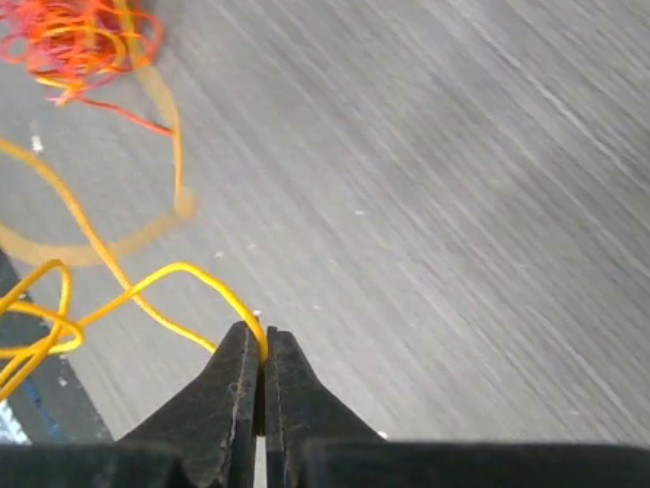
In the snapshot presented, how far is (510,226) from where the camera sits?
0.733 ft

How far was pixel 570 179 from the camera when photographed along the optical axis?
0.210 meters

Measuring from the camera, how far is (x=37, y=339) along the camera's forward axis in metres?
0.435

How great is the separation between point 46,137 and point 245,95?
168 mm

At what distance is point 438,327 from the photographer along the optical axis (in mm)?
247

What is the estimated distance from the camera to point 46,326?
425mm

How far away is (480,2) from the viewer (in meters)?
0.216

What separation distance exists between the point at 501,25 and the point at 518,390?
4.96 inches

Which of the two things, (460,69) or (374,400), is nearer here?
(460,69)

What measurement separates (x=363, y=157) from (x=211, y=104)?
8.6 cm

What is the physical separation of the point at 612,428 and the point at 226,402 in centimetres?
16.9

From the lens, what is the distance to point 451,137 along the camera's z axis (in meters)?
0.230

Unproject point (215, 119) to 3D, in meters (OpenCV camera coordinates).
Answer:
(-0.052, -0.058, 0.295)

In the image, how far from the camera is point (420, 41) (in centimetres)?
23.0

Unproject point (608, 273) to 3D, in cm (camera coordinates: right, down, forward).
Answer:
(8.9, 1.0, 20.8)

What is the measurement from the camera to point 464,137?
22.7 cm

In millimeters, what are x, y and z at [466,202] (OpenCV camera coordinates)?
(50, -14, 231)

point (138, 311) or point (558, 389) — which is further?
point (138, 311)

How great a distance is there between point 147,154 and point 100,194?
0.052 meters

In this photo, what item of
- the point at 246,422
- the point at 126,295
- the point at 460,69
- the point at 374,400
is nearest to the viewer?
the point at 246,422

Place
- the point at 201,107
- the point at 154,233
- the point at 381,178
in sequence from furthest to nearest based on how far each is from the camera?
the point at 154,233 > the point at 201,107 > the point at 381,178

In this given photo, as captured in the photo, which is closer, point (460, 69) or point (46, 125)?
point (460, 69)

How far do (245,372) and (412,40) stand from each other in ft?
0.532
